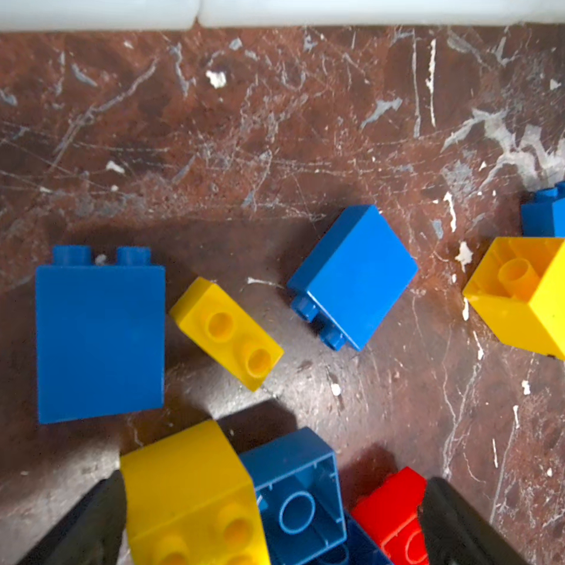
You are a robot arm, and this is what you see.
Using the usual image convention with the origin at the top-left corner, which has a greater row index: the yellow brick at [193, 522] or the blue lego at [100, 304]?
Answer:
the yellow brick
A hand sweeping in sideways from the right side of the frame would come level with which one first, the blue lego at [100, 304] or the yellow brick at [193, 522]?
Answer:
the yellow brick
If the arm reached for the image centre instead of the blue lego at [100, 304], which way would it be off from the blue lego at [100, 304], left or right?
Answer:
right
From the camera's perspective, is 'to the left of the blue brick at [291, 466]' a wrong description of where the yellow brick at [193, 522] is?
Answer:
no
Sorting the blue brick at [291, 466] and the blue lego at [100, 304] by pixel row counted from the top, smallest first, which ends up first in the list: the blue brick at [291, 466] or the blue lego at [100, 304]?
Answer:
the blue lego
